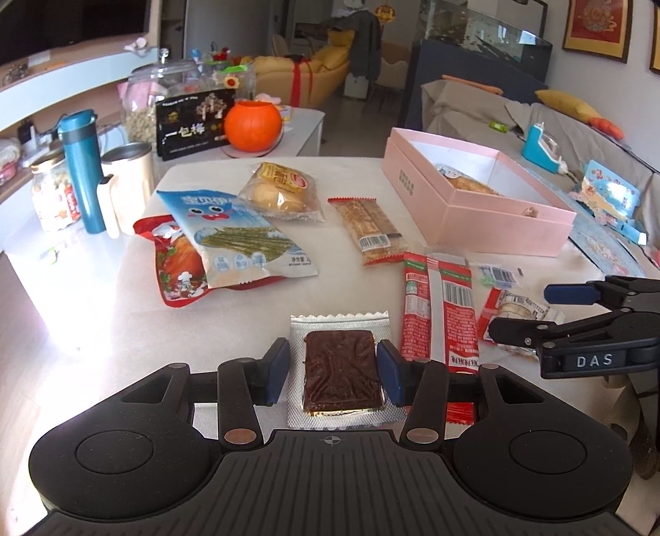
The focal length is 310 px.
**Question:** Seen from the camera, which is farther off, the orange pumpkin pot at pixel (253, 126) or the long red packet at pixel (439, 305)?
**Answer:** the orange pumpkin pot

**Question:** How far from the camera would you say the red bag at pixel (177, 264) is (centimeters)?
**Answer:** ~20.9cm

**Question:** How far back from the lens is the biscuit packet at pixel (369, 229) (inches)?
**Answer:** ~10.5in

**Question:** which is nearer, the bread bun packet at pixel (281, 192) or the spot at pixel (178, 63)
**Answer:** the bread bun packet at pixel (281, 192)

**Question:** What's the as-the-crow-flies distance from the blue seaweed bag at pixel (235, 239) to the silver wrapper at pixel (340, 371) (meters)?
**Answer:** ~0.127m

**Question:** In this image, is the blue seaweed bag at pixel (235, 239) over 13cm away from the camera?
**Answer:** yes

